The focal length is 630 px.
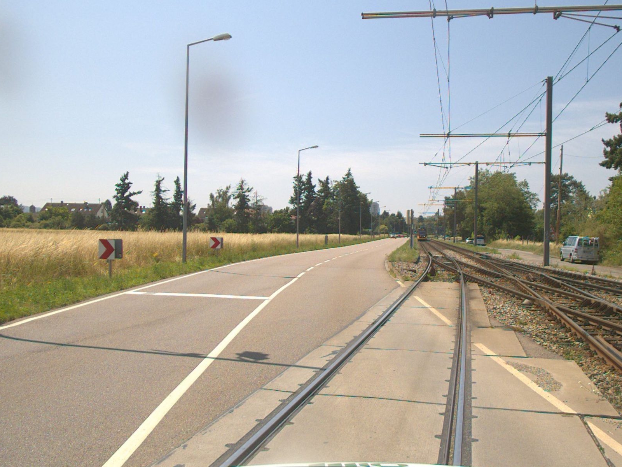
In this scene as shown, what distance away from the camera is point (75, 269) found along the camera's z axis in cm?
1711

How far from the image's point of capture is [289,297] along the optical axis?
48.3 feet

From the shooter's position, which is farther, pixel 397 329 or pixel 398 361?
pixel 397 329

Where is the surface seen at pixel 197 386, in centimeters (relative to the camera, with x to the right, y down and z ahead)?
(-115, 148, 642)

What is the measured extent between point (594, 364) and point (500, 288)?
1183cm

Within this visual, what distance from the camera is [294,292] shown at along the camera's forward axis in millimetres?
15830

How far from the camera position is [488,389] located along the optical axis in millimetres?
6409

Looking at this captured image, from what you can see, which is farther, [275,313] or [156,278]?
[156,278]

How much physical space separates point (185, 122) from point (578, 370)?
65.2 feet

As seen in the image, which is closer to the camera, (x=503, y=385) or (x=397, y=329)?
(x=503, y=385)

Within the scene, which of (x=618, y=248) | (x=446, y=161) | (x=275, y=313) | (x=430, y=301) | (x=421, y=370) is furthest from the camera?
(x=618, y=248)

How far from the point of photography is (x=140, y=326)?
1008 centimetres

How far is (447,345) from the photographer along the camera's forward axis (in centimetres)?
888

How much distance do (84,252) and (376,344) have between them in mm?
11285

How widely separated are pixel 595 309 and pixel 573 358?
25.2ft

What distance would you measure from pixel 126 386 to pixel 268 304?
7058mm

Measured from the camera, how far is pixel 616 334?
11.4 meters

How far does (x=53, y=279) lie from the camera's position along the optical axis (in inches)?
633

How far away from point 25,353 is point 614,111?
65784 millimetres

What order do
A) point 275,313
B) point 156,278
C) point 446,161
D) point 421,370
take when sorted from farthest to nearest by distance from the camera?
1. point 446,161
2. point 156,278
3. point 275,313
4. point 421,370

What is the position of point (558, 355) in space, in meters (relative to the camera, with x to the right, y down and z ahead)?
(3.25, 1.53, 8.19)

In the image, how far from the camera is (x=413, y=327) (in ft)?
34.9

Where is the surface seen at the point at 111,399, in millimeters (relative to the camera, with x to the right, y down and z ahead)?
(-1835, 1458, 5824)
